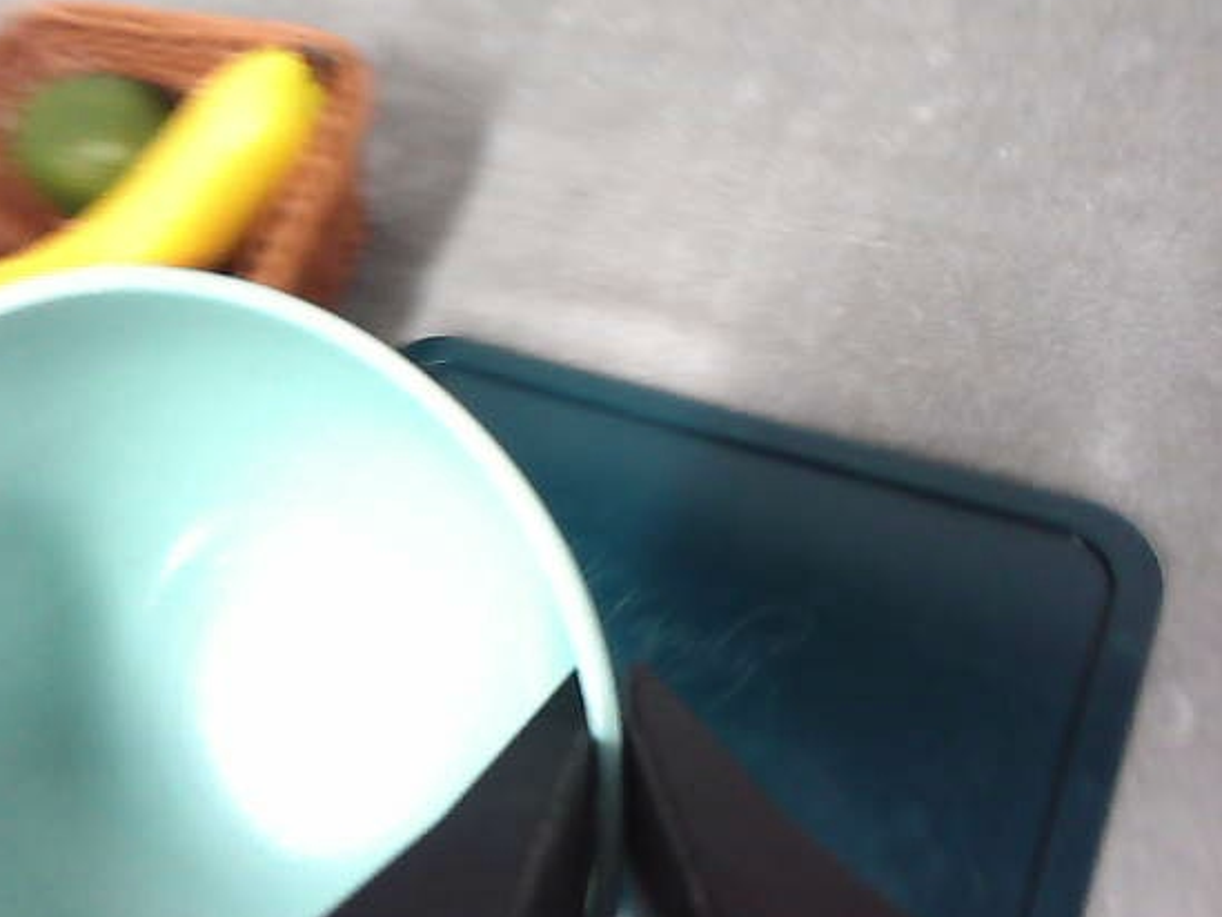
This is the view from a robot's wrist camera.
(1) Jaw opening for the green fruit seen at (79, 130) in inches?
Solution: 2.2
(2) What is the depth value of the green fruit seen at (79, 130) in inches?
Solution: 14.9
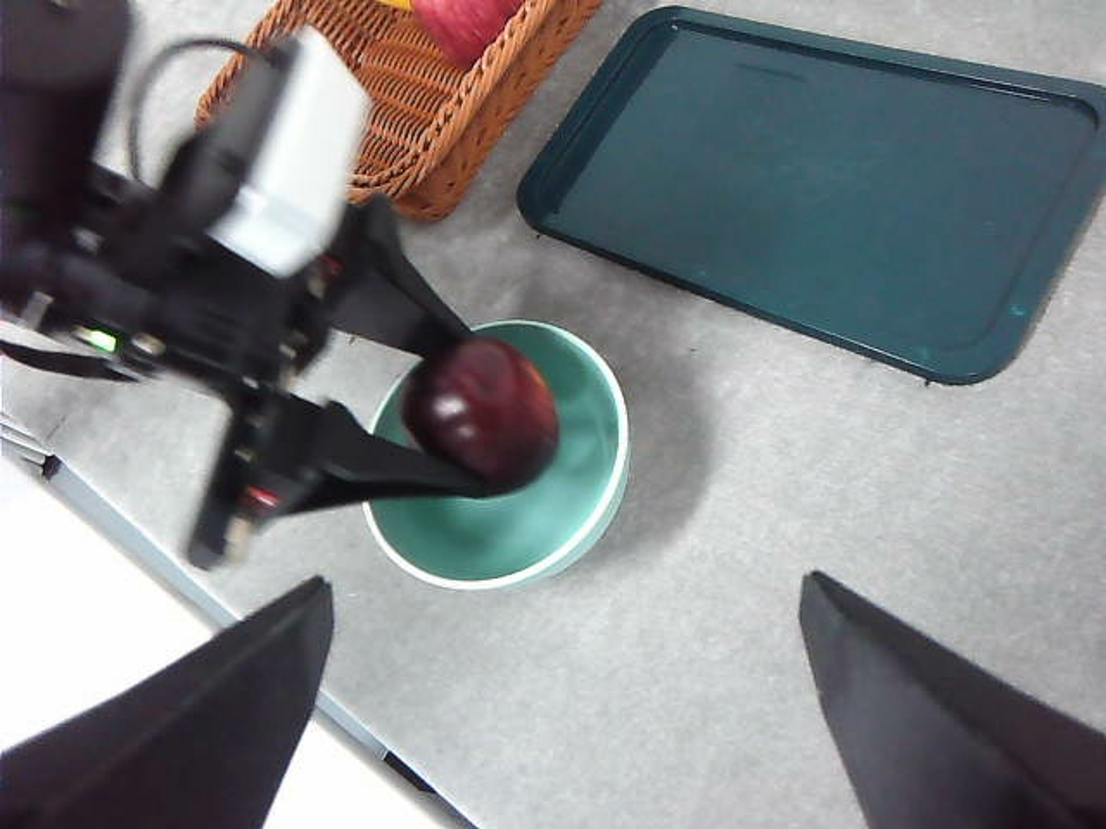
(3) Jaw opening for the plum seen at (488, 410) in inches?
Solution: 2.4
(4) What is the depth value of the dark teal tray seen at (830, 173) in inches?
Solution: 15.2
